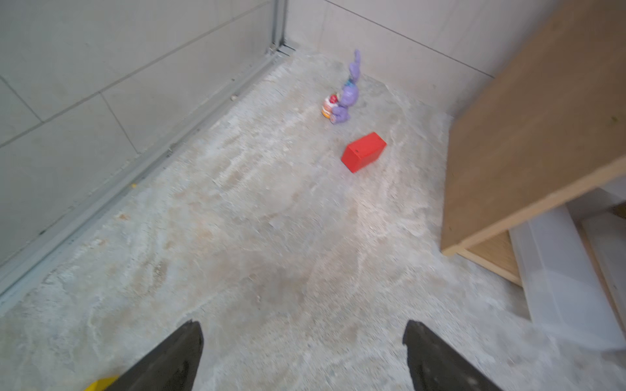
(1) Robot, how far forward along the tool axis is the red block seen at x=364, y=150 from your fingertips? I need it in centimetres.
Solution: ~22.9 cm
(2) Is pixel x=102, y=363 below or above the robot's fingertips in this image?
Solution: below
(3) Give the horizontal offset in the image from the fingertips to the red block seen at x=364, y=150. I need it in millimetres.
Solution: right 79 mm
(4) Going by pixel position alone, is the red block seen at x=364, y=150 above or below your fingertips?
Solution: above
